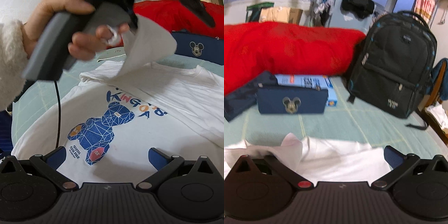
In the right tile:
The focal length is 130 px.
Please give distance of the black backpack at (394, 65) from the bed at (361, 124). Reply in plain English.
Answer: The Euclidean distance from the black backpack at (394, 65) to the bed at (361, 124) measures 249 mm.
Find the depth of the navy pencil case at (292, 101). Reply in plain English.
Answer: The camera sees the navy pencil case at (292, 101) at a depth of 328 mm.
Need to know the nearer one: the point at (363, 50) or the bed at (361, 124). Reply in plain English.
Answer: The nearer to the camera, of the point at (363, 50) and the bed at (361, 124), is the bed at (361, 124).
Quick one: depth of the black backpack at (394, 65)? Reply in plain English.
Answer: By my estimate, the black backpack at (394, 65) is 415 mm from the camera.
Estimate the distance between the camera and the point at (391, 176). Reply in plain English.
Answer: The point at (391, 176) appears at a camera distance of 65 mm.
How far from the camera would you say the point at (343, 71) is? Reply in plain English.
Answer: The point at (343, 71) lies at roughly 562 mm from the camera.
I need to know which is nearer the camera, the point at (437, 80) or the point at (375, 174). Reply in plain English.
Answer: Between the point at (437, 80) and the point at (375, 174), the one more in the foreground is the point at (375, 174).
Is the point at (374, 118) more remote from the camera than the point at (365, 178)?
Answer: yes
